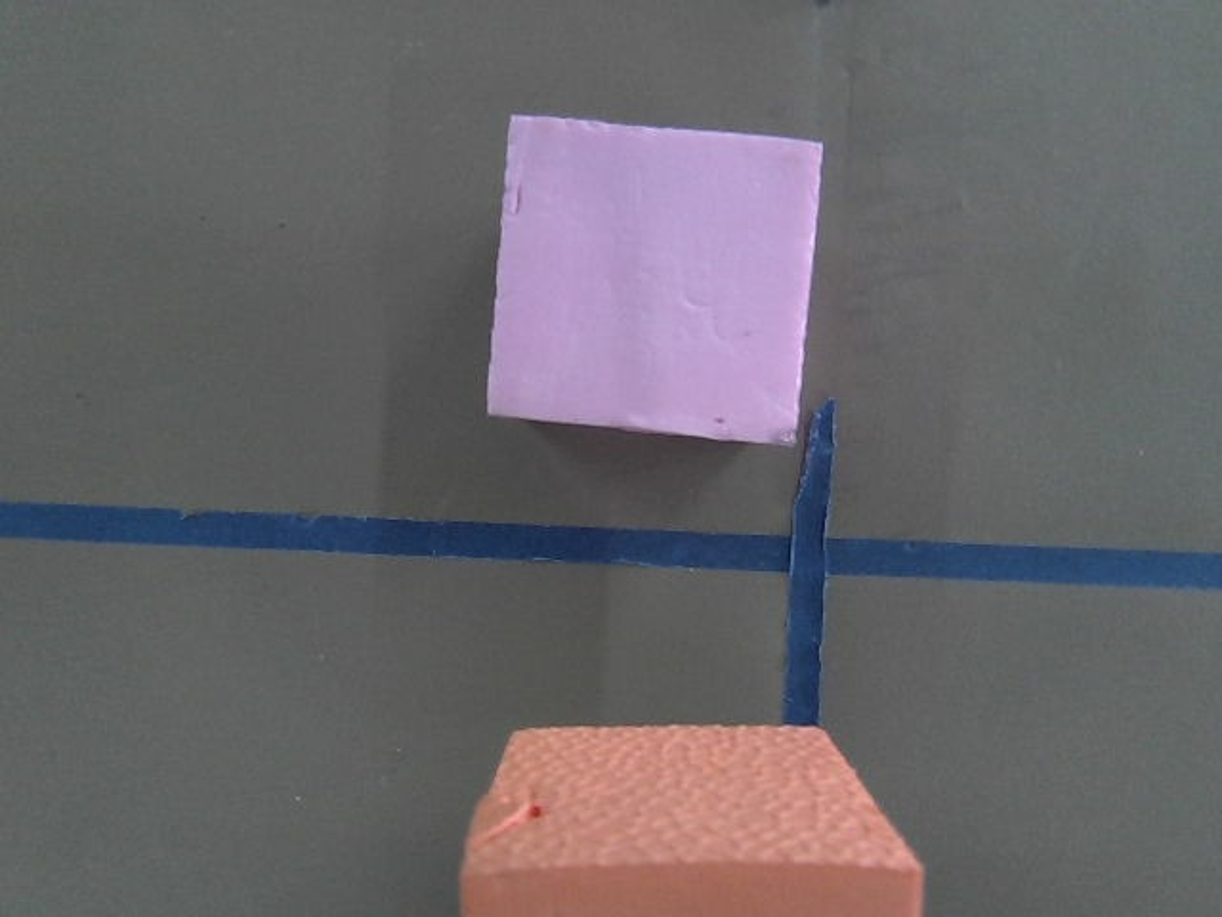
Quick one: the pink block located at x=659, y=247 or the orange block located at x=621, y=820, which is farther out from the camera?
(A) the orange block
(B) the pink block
(B) the pink block
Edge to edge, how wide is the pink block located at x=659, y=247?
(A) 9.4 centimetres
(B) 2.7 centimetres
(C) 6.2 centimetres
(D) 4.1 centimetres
(C) 6.2 centimetres
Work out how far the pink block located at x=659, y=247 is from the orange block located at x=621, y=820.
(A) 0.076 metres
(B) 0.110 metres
(B) 0.110 metres
